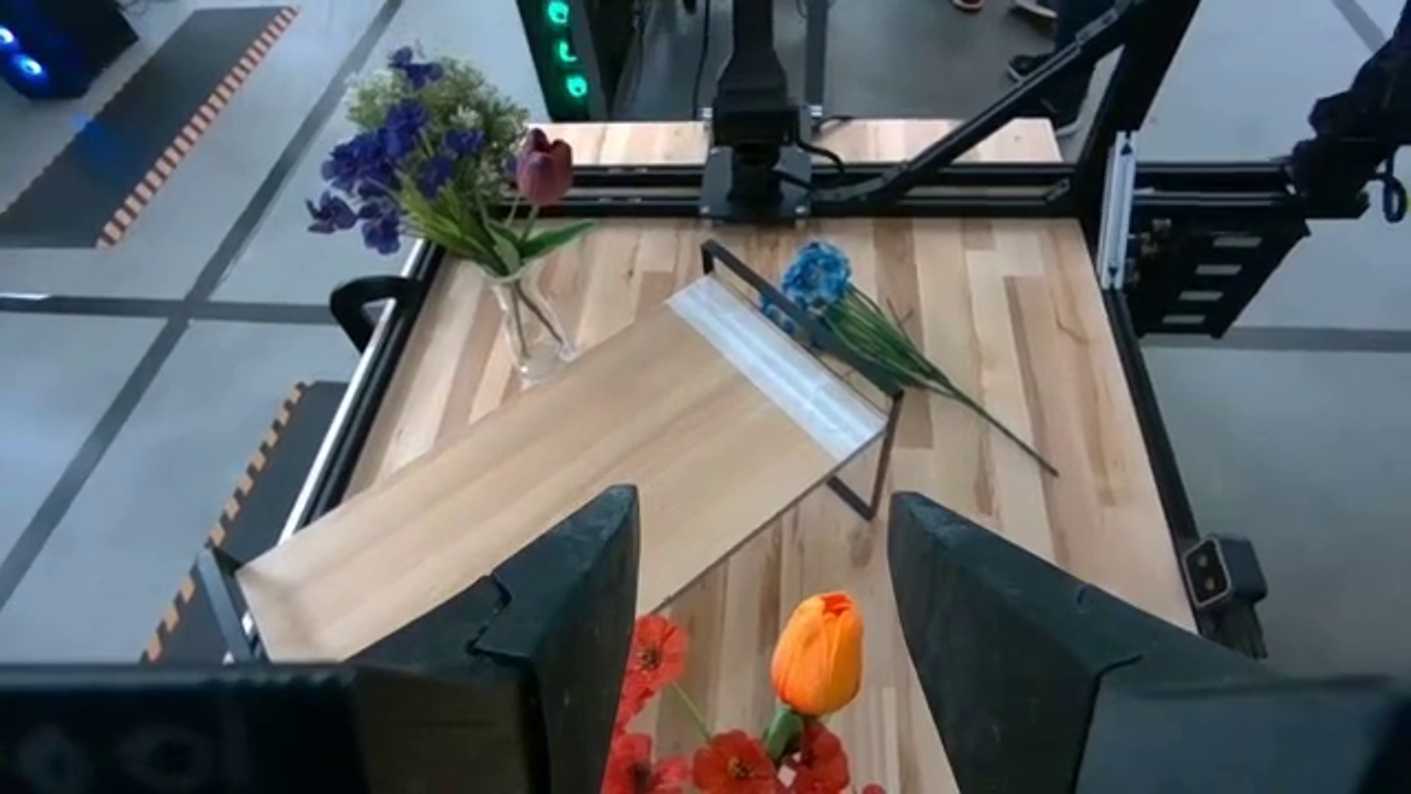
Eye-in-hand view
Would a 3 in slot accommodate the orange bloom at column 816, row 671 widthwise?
yes
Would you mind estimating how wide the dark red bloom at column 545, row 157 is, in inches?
~1.3 in
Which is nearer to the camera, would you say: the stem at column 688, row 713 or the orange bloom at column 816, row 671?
the orange bloom
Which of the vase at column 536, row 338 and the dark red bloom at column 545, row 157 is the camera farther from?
the vase
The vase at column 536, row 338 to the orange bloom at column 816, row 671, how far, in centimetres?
~56.6 cm
